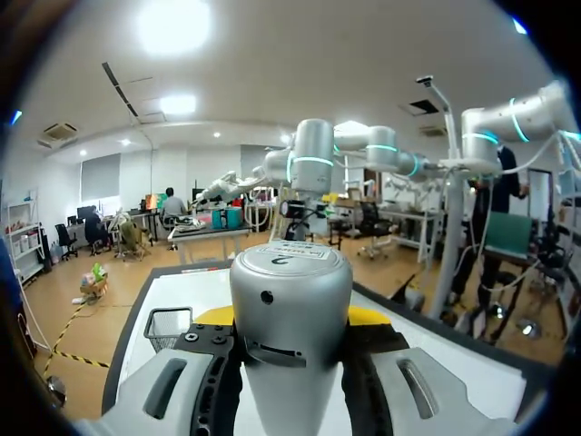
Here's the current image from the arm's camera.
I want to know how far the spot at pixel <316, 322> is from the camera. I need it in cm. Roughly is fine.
6

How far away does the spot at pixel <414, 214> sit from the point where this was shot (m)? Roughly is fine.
2.71

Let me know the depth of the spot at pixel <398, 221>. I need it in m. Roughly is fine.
3.64

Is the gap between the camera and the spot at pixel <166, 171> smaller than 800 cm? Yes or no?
yes

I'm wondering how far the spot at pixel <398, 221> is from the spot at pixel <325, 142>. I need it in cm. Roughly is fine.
384

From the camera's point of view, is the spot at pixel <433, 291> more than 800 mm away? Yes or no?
yes

